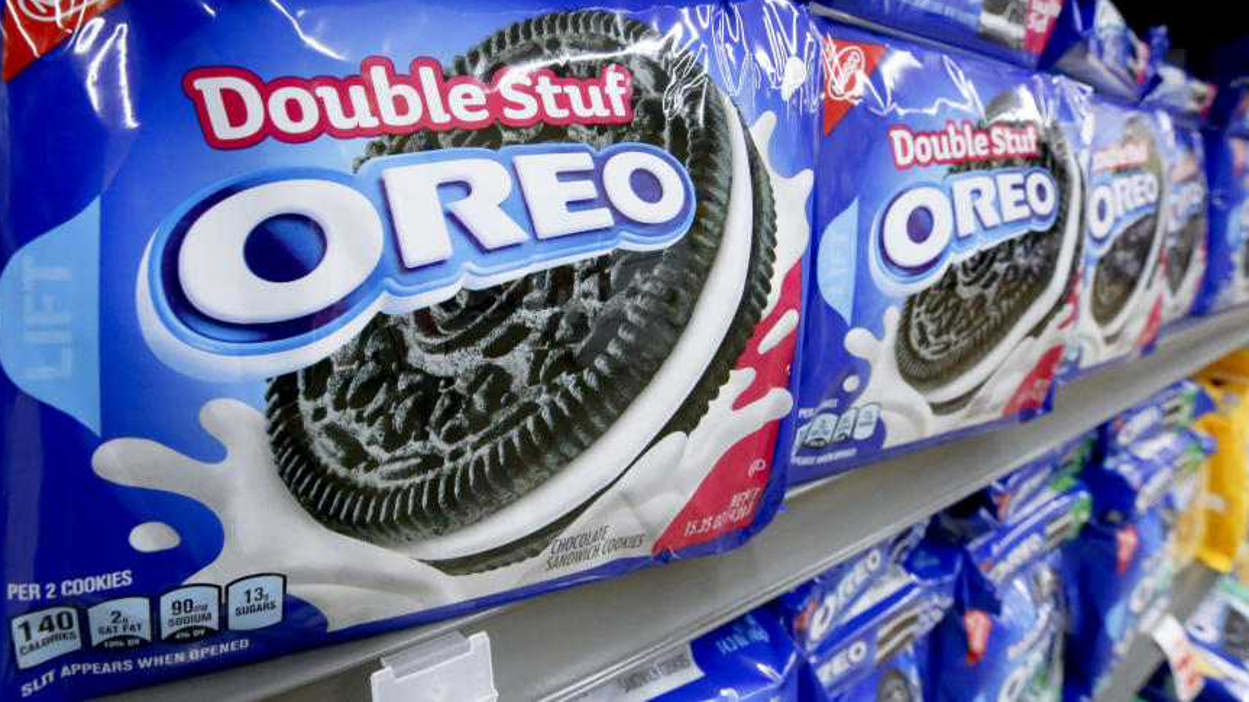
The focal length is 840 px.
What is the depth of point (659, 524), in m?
0.259
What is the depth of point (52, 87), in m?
0.184
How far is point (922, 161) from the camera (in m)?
0.330
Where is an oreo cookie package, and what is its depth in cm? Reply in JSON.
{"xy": [935, 246], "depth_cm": 33.2}
